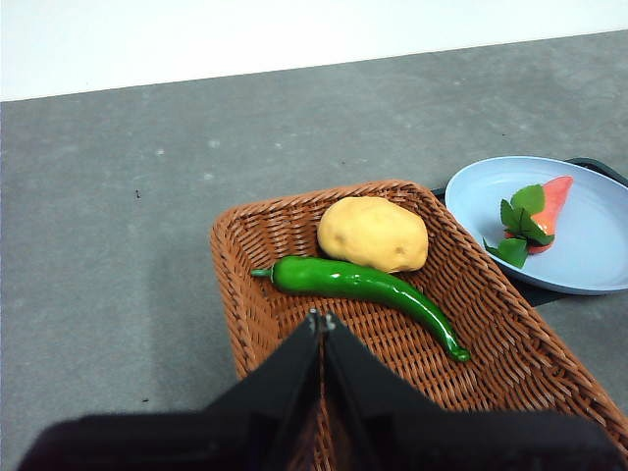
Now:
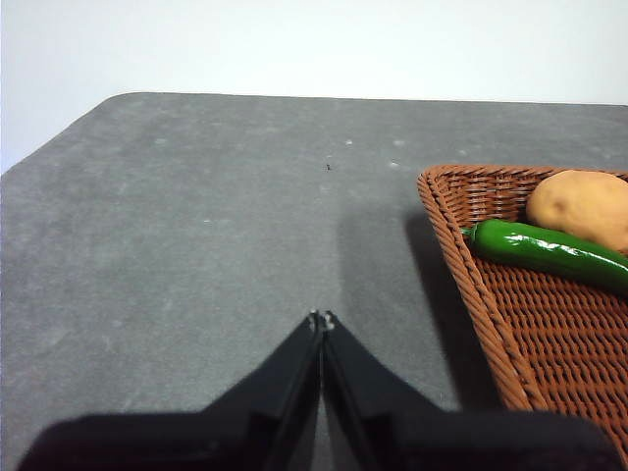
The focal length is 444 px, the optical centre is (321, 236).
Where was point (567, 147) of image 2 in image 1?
[375, 120]
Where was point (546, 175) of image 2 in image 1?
[333, 198]
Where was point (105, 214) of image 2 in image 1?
out of view
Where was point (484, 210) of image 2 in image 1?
[285, 241]
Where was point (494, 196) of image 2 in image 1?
[291, 226]
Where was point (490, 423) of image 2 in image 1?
on the gripper
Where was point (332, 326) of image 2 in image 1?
on the gripper
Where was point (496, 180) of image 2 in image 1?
[289, 211]
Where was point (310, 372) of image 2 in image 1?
on the gripper
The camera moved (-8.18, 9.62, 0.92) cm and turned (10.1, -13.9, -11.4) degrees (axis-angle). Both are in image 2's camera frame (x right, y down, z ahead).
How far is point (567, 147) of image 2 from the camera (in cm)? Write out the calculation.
In image 1: (375, 120)
Lens distortion: small
Corrected for the turn = (375, 120) rotated by (-10.1, 13.9, 11.4) degrees = (502, 220)
Parallax in y = 220 − 147 = 73 px
Pixels from centre = 220 − 236 = -16 px
Depth = (focal length × move down − pixels from centre × move ahead) / parallax = (444 × 9.62 − (-16) × 0.92) / 73 = (4271.28 − (-14.72)) / 73 = 4286 / 73 = 58.7 cm
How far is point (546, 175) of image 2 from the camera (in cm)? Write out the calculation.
In image 1: (333, 198)
Lens distortion: small
Corrected for the turn = (333, 198) rotated by (-10.1, 13.9, 11.4) degrees = (443, 291)
Parallax in y = 291 − 175 = 116 px
Pixels from centre = 291 − 236 = 55 px
Depth = (focal length × move down − pixels from centre × move ahead) / parallax = (444 × 9.62 − 55 × 0.92) / 116 = (4271.28 − 50.6) / 116 = 4220.68 / 116 = 36.4 cm
